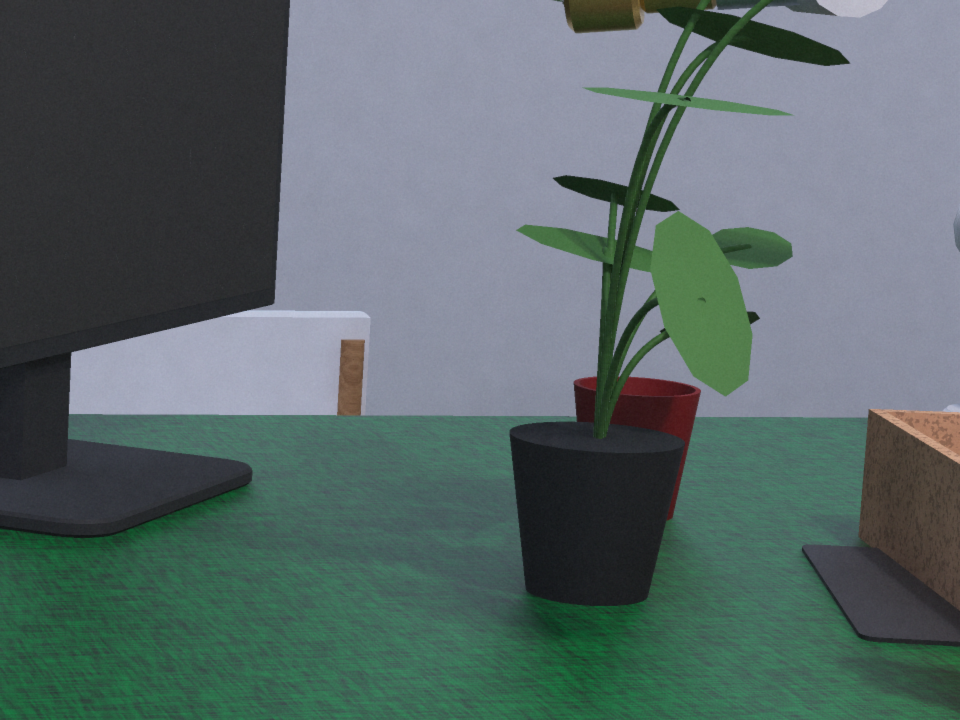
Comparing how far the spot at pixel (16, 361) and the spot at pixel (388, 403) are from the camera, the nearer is the spot at pixel (16, 361).
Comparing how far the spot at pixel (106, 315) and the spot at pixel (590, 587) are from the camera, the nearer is the spot at pixel (590, 587).
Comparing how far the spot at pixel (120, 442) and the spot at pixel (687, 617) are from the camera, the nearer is the spot at pixel (687, 617).
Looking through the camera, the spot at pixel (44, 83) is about one hundred sixty centimetres away.
